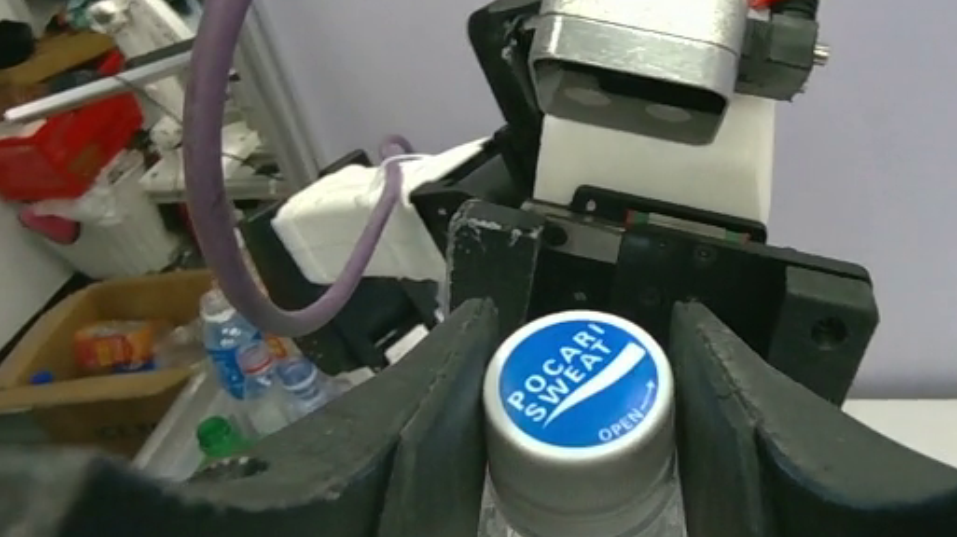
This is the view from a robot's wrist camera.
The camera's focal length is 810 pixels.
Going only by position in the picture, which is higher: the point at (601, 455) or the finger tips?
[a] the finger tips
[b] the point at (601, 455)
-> [a]
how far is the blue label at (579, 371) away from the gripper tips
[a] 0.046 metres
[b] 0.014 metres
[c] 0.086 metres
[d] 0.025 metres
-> [d]
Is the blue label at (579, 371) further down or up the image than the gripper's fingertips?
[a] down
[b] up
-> [a]
